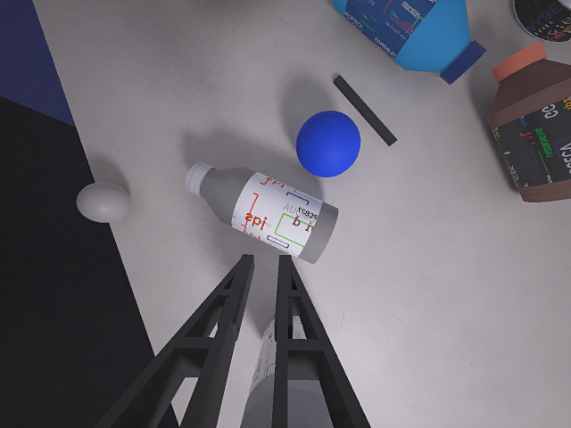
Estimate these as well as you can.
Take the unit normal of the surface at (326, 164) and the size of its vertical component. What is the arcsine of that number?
38 degrees
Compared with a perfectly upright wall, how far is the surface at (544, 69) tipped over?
54 degrees
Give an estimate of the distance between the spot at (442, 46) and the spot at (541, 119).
9 centimetres
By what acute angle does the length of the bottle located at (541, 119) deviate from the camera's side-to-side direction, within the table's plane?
68 degrees
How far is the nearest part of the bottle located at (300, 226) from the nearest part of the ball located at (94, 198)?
7 centimetres
